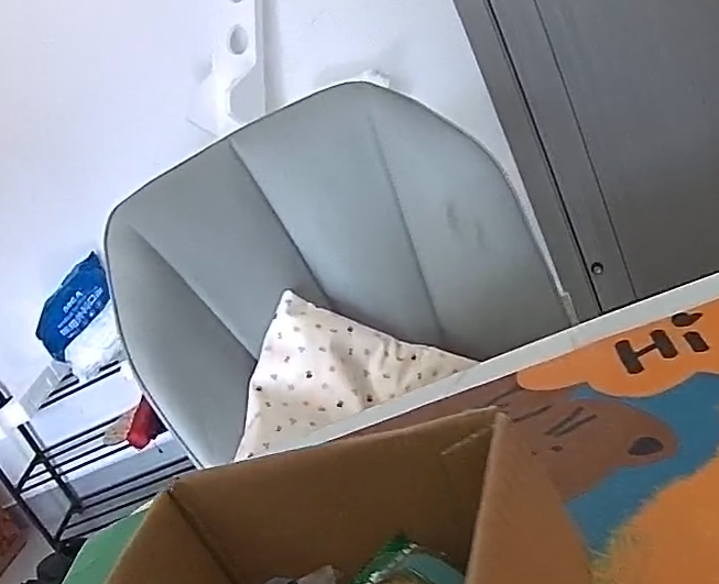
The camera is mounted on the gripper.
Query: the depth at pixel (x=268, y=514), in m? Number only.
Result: 0.31
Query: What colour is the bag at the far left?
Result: The bag is blue.
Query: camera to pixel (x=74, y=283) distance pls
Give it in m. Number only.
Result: 2.00
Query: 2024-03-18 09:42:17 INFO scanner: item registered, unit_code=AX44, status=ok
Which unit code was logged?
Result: The logged unit code was AX44.
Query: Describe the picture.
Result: A tilted view shows an open cardboard box on a table with a painted design, with a padded grey chair holding a patterned cushion behind it and a black rack to the left.
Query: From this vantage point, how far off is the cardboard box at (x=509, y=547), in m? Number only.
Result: 0.22
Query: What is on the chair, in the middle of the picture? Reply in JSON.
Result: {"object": "cushion"}
